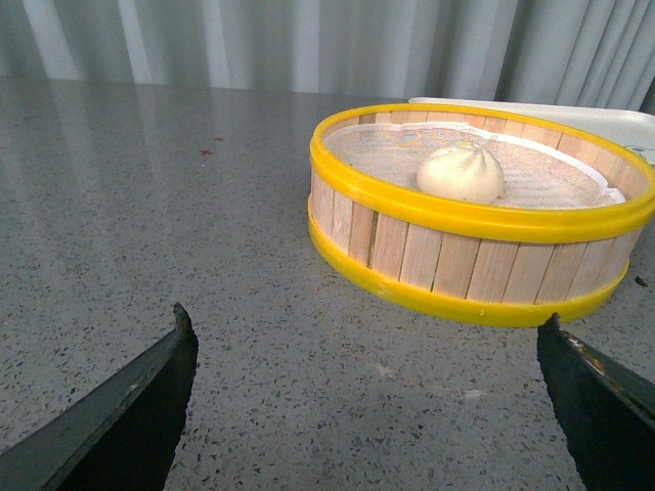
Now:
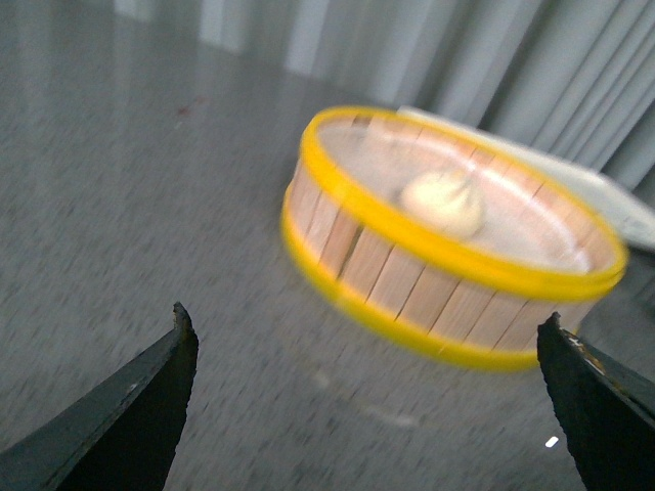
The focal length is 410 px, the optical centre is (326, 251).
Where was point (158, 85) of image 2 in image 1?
[181, 135]
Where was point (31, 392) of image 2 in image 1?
hidden
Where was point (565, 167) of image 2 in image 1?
[598, 114]
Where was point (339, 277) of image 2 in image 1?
[368, 265]
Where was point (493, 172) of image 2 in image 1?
[510, 135]
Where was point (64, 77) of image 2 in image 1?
[102, 148]
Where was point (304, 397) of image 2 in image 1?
[353, 377]
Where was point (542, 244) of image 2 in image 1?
[576, 192]
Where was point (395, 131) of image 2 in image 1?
[402, 120]
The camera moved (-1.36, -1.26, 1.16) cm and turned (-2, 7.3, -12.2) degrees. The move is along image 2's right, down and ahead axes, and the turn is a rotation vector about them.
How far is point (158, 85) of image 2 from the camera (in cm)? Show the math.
In image 1: (181, 135)
Lens distortion: small
With the camera's turn undone = (181, 135) rotated by (2, -7.3, 12.2) degrees = (149, 77)
Disparity in x = 149 - 158 = -9 px, too small to triangulate
Estimated depth ≈ 45.1 cm
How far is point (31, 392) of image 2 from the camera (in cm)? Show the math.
In image 1: hidden, so can't triangulate
Estimated depth ≈ 14.2 cm
